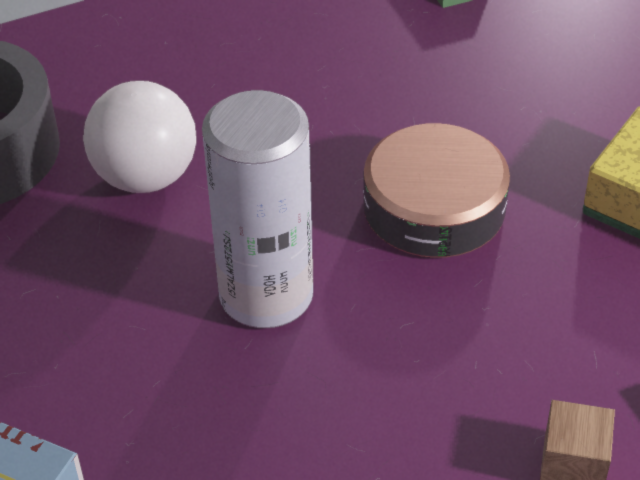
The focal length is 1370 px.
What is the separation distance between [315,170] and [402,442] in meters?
0.21

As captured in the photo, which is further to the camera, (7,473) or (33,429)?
(33,429)

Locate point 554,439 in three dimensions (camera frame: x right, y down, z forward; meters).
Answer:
(0.115, 0.098, 0.670)

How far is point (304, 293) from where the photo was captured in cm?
75.3

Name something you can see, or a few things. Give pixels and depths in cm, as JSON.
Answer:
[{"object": "cube", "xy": [577, 442], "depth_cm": 66.9}]

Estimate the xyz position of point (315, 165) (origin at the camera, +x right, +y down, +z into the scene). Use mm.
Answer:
(-3, -46, 850)

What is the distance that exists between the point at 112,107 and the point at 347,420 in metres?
0.23

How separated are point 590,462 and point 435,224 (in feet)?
0.56

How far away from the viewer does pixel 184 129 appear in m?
0.80

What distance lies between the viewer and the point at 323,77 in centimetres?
90.7

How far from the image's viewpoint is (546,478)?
2.241ft

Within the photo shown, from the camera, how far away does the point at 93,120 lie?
2.624 feet

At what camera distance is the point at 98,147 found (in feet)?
2.61

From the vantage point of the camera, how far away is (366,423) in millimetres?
717

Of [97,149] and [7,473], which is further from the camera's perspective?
[97,149]

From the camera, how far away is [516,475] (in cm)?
69.4

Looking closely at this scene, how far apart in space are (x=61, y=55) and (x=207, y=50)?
0.10 meters

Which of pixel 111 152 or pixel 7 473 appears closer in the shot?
pixel 7 473
